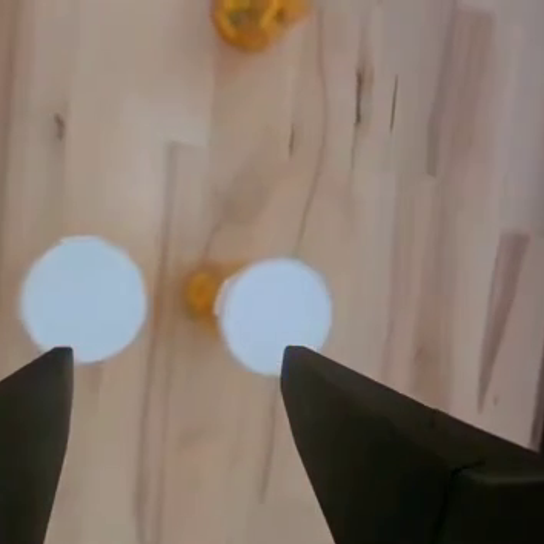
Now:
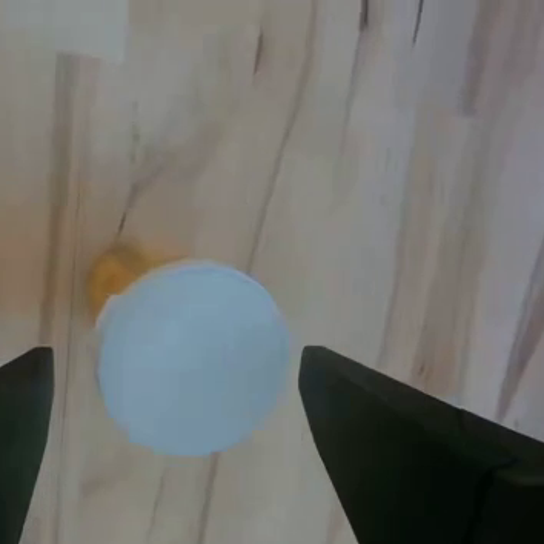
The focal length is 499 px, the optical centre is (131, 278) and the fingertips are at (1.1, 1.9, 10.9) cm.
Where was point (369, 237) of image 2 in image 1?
[372, 261]
